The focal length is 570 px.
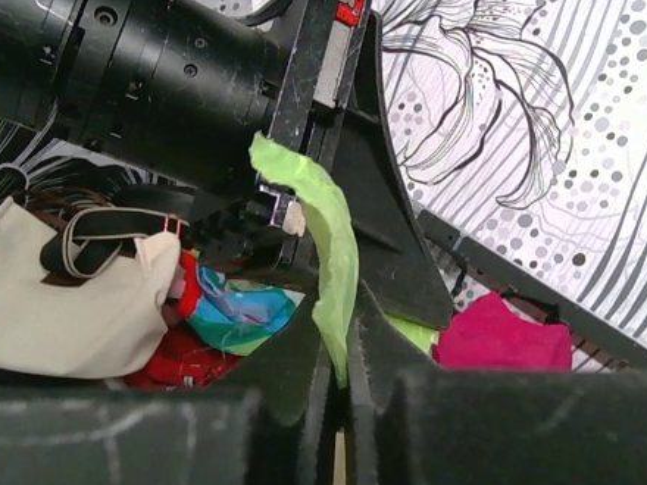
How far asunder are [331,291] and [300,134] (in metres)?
0.076

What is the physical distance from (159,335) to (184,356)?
0.052 m

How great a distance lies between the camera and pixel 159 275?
2.220ft

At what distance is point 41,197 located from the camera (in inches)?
30.28

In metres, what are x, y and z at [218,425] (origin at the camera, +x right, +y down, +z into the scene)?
(-0.006, 0.010, 0.033)

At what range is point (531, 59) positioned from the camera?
0.725 m

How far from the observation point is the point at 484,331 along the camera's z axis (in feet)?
1.981

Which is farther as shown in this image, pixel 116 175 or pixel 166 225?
pixel 116 175

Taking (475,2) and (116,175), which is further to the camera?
(116,175)

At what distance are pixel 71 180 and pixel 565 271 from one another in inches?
26.80

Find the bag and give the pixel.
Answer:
(328, 227)

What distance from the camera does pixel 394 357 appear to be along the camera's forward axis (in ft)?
0.299

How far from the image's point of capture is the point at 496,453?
3.2 cm

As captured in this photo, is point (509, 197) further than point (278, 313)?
No

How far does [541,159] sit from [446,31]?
0.748ft

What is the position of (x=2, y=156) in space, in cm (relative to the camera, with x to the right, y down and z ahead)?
(-40.3, -10.8, 71.8)

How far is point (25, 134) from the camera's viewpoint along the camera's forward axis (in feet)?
2.378

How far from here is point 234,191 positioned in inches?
7.53
